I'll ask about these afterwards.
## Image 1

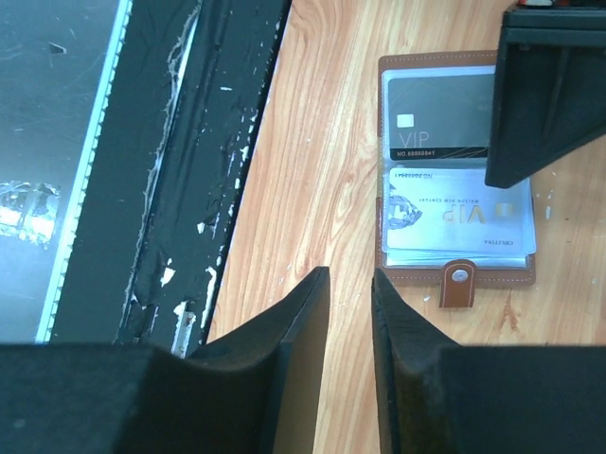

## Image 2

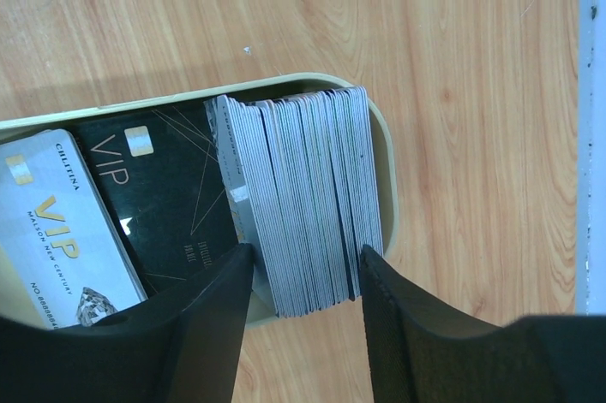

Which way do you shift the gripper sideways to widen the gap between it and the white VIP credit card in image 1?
left
